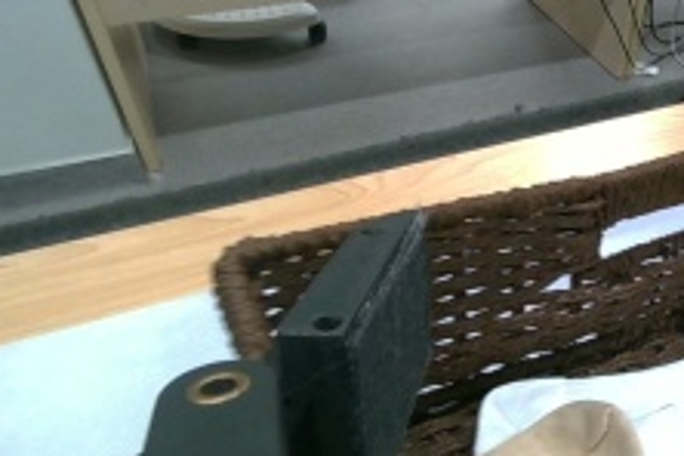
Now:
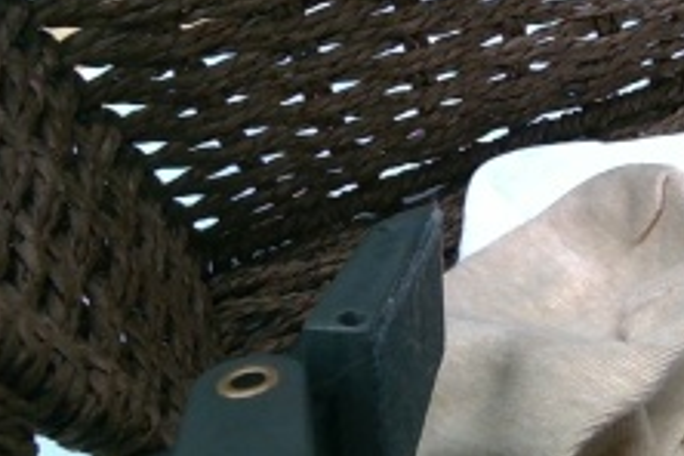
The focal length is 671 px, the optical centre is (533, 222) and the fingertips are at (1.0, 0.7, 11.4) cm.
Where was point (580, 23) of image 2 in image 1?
[559, 304]
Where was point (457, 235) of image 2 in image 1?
[470, 439]
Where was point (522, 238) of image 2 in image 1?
[517, 444]
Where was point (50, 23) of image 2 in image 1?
[273, 306]
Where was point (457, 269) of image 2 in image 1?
out of view
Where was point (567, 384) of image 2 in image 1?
out of view
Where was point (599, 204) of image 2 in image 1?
[567, 425]
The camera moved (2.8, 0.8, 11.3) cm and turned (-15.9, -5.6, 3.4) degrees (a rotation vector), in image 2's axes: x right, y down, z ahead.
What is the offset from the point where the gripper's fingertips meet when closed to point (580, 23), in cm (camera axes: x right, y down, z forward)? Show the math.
Match in image 1: (559, 304)
Lens distortion: small
With the camera's turn undone = (559, 304) rotated by (15.9, 5.6, -3.4) degrees = (625, 113)
Parallax in y = 113 − 23 = 90 px
Pixels from centre = 113 − 222 = -109 px
Depth = (focal length × move down − pixels from centre × move ahead) ÷ parallax = (671 × 0.8 − (-109) × 11.3) ÷ 90 = (536.8 − (-1231.7)) ÷ 90 = 1768.5 ÷ 90 = 19.6 cm
Right of the camera = (x − centre x) × depth ÷ focal length = (580 − 533) × 19.6 ÷ 671 = 1.4 cm
Down from the camera = (y − centre y) × depth ÷ focal length = (23 − 222) × 19.6 ÷ 671 = -5.8 cm
From the fingertips = (right, down, depth) − fingertips = (1.4, -5.8, 19.6) − (1.0, 0.7, 11.4) = (0.4, -6.5, 8.2) cm
Between the fingers? no
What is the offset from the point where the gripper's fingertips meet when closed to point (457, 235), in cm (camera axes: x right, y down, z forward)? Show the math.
Match in image 1: (470, 439)
Lens distortion: small
With the camera's turn undone = (470, 439) rotated by (15.9, 5.6, -3.4) degrees = (545, 246)
Parallax in x = 545 − 457 = 88 px
Pixels from centre = 545 − 533 = 12 px
Depth = (focal length × move right − pixels from centre × move ahead) ÷ parallax = (671 × 2.8 − 12 × 11.3) ÷ 88 = (1878.8 − 135.6) ÷ 88 = 1743.2 ÷ 88 = 19.8 cm
Right of the camera = (x − centre x) × depth ÷ focal length = (457 − 533) × 19.8 ÷ 671 = -2.2 cm
Down from the camera = (y − centre y) × depth ÷ focal length = (235 − 222) × 19.8 ÷ 671 = 0.4 cm
From the fingertips = (right, down, depth) − fingertips = (-2.2, 0.4, 19.8) − (1.0, 0.7, 11.4) = (-3.2, -0.3, 8.4) cm
Between the fingers? no
